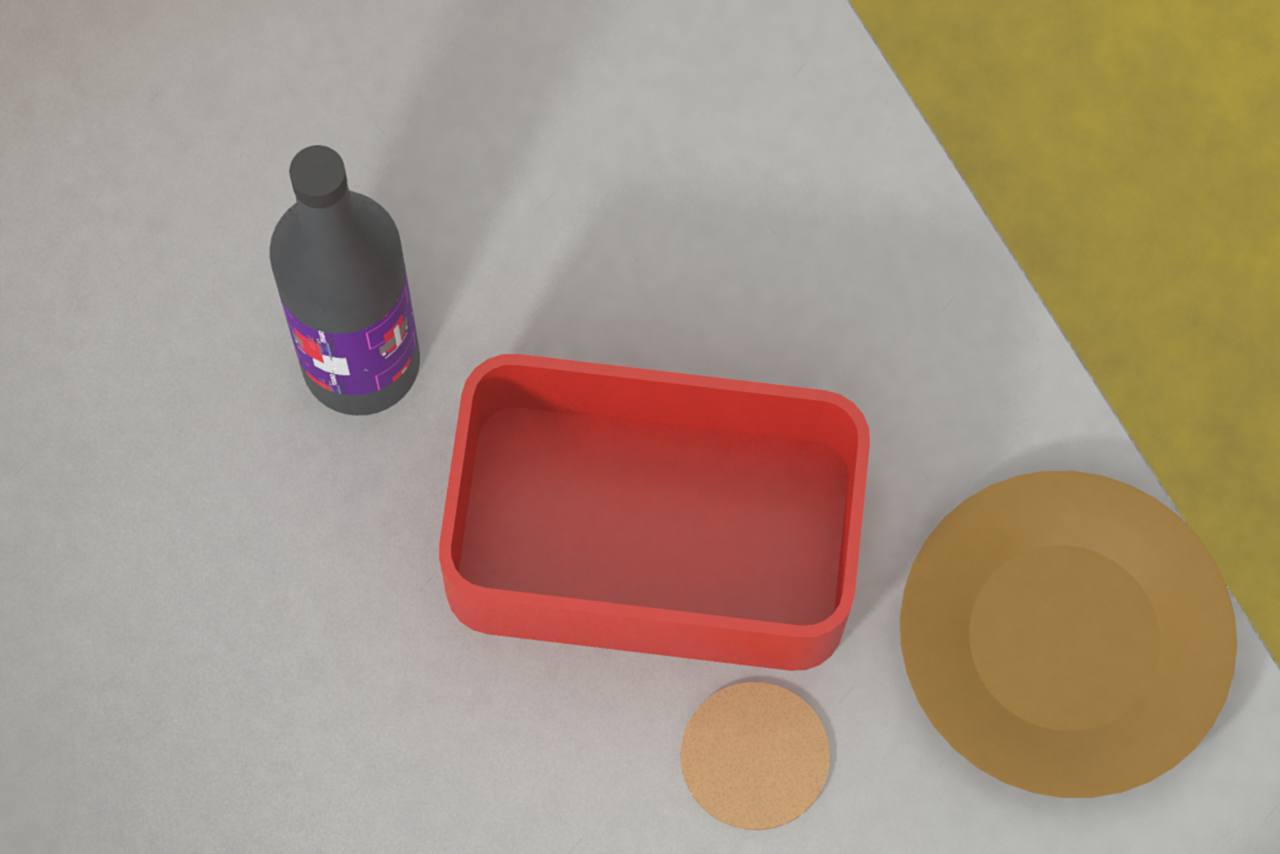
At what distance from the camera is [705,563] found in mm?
1799

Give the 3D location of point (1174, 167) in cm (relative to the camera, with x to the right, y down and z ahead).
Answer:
(49.0, -23.8, 265.2)

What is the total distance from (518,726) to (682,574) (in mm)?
139

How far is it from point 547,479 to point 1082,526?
1.101 ft

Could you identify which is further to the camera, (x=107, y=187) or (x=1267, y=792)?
(x=107, y=187)

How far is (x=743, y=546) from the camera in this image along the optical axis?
1803mm

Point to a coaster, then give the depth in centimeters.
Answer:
[755,756], 176.0 centimeters

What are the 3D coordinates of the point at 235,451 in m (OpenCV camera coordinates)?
(-0.255, 0.015, 1.821)

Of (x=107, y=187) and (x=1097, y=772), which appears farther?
(x=107, y=187)

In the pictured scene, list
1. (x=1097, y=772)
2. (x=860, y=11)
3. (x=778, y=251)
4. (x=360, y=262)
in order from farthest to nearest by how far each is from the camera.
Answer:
(x=860, y=11) > (x=778, y=251) > (x=1097, y=772) > (x=360, y=262)

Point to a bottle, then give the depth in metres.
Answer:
[344,289], 1.641 metres

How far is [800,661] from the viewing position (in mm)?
1759

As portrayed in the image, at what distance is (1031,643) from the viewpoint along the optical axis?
1785mm

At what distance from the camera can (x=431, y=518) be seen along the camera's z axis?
1809 mm

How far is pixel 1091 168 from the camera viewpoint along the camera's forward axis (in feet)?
8.695

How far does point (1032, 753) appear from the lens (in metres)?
1.756

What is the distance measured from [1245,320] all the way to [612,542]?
995 mm

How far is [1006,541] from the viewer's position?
1.801 meters

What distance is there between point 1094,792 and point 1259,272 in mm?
993
